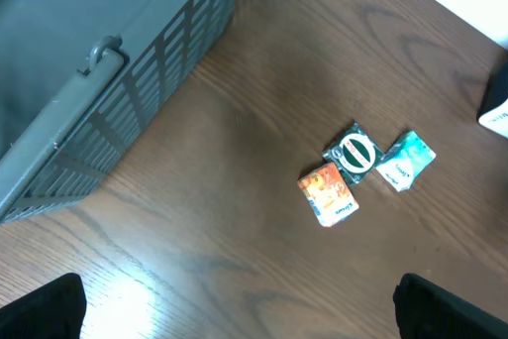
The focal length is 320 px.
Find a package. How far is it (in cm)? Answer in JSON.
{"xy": [324, 187], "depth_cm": 42.8}
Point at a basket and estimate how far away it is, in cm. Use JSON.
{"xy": [4, 108], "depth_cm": 40.6}
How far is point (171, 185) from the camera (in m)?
0.429
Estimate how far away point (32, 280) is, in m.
0.390
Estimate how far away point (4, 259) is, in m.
0.388
